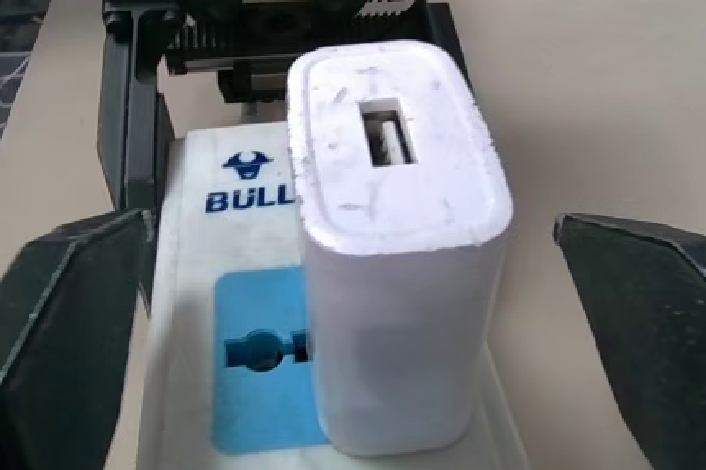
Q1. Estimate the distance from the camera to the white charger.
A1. 81 mm.

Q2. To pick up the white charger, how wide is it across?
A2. About 26 mm across.

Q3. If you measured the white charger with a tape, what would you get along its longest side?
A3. I'd say 64 mm.

